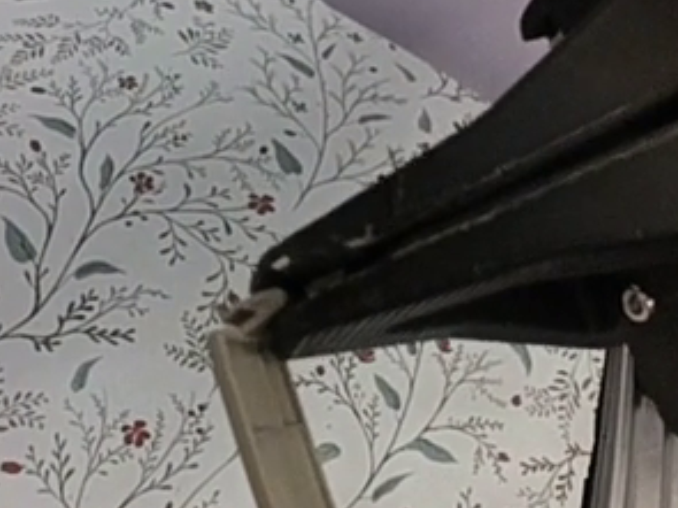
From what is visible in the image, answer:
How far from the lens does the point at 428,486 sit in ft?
1.327

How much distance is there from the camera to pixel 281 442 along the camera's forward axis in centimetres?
9.5

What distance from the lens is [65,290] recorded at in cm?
39.0

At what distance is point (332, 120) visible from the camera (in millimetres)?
569

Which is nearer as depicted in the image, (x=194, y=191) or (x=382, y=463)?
(x=382, y=463)

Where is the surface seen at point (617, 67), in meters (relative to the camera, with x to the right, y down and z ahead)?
(0.037, -0.024, 0.097)

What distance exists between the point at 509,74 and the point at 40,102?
447mm

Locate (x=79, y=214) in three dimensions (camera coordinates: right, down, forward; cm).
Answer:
(-14.5, -2.1, 42.3)

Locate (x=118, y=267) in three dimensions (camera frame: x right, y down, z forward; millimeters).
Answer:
(-119, 8, 412)

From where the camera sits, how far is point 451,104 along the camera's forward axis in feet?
2.134

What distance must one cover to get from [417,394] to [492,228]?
1.174ft

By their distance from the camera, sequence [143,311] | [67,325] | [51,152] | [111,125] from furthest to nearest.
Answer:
[111,125] → [51,152] → [143,311] → [67,325]

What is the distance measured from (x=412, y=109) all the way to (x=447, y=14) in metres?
0.145

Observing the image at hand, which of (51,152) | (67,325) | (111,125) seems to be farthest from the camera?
(111,125)

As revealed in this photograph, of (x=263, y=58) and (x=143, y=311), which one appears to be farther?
(x=263, y=58)

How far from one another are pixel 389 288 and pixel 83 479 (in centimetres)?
28.5

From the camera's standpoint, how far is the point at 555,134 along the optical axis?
9.6 cm

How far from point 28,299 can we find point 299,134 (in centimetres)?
23.9

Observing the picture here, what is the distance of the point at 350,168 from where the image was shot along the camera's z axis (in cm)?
54.2

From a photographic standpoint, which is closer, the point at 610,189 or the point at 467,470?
the point at 610,189

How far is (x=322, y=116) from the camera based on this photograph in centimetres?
56.8

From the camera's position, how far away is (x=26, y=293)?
1.243ft
